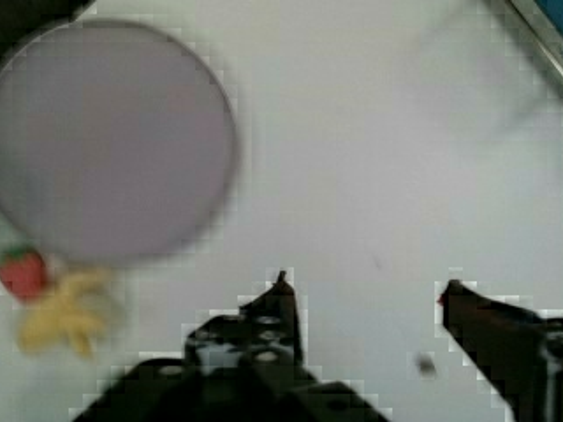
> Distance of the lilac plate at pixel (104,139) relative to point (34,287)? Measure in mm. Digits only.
157
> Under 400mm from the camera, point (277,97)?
No.
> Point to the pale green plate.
Pale green plate not visible.
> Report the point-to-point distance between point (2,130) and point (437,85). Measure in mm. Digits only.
428
